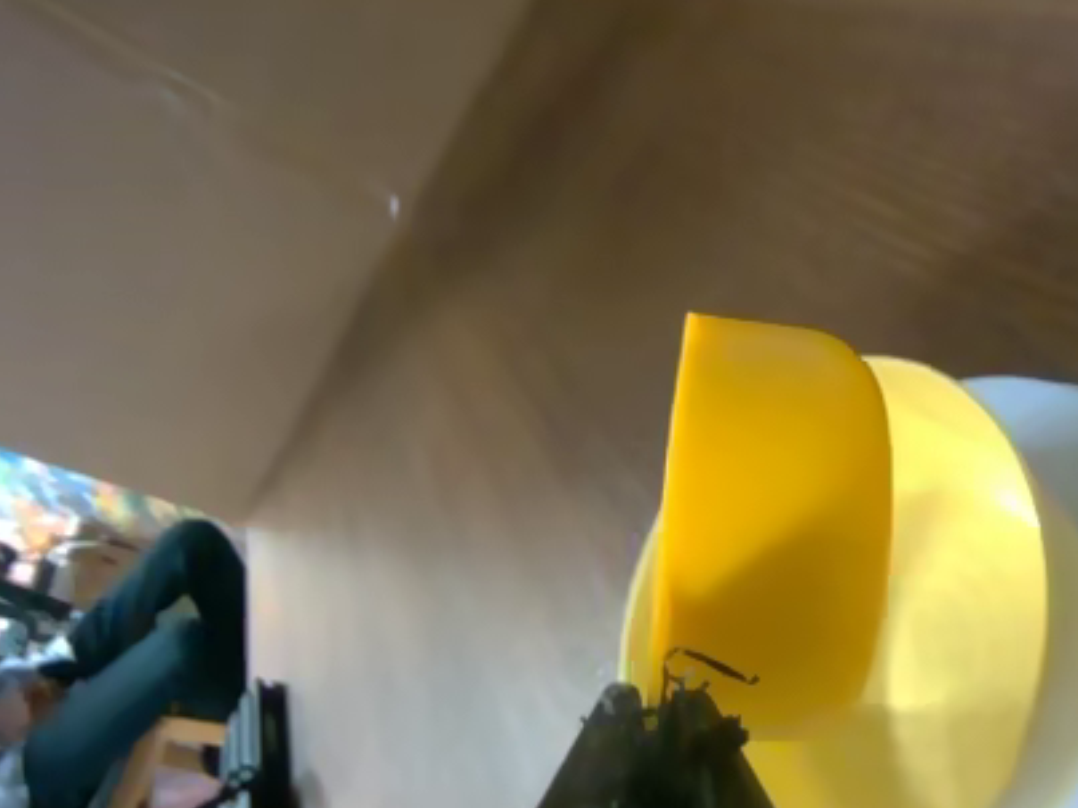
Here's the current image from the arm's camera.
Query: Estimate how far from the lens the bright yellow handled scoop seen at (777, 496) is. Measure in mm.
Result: 122 mm.
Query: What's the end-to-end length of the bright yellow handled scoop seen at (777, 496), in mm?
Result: 59 mm.
